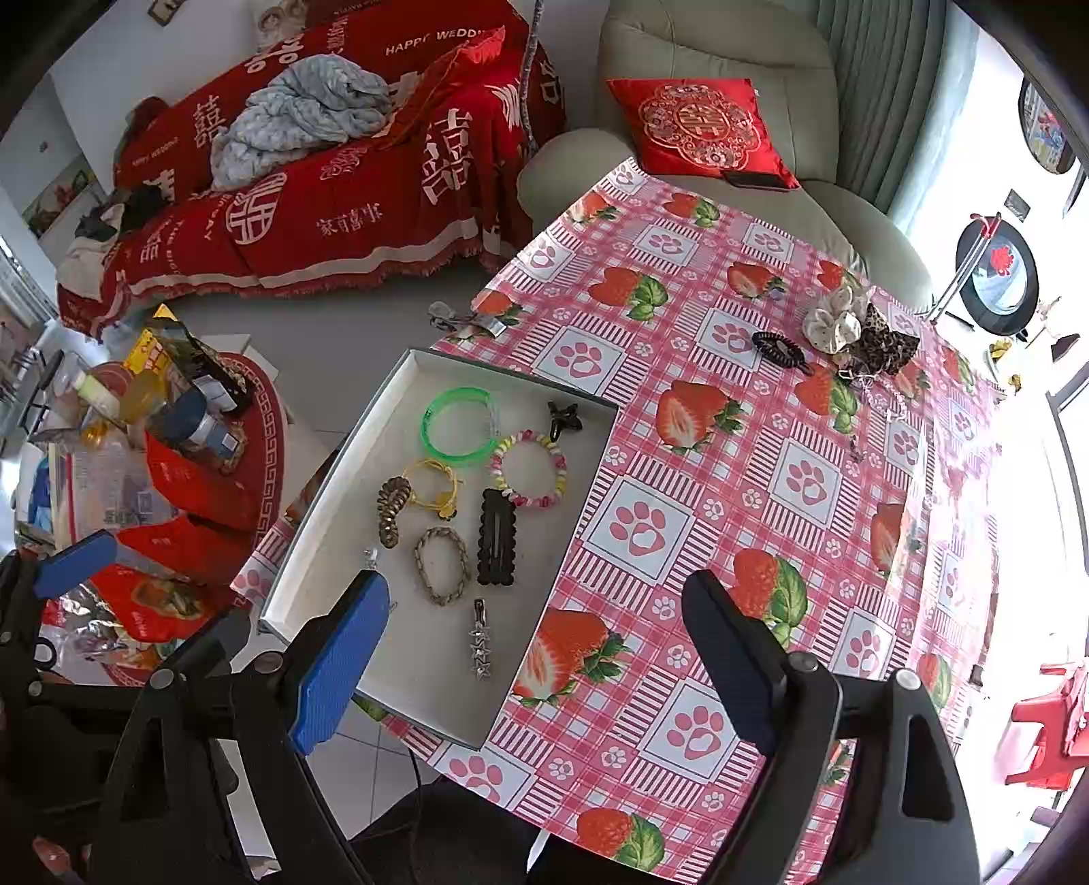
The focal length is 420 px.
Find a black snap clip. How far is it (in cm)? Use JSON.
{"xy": [497, 538], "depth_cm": 32.8}
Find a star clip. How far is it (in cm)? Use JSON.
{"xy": [482, 644], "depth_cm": 29.7}
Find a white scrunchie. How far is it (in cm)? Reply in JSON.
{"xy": [831, 317], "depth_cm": 38.8}
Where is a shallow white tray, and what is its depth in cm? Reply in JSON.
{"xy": [327, 497], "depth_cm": 33.6}
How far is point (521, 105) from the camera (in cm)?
74.1
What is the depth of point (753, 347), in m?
0.41
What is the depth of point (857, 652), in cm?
26.6
